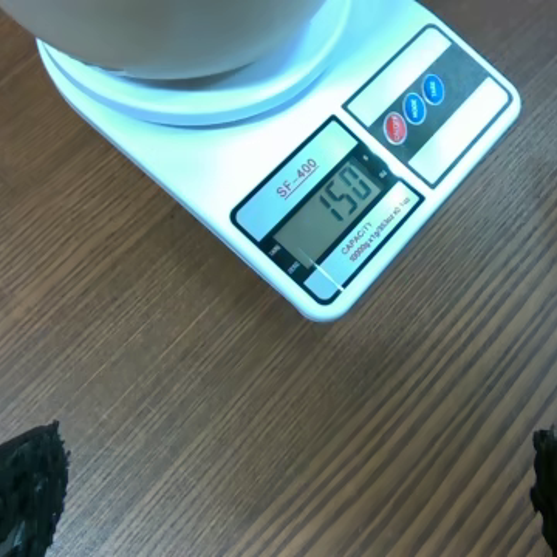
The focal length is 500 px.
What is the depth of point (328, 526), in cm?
19.6
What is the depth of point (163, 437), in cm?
20.1
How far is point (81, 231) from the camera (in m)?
0.22
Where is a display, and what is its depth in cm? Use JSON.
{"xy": [342, 198], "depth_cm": 21.5}
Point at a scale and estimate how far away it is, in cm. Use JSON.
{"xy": [314, 147], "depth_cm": 21.7}
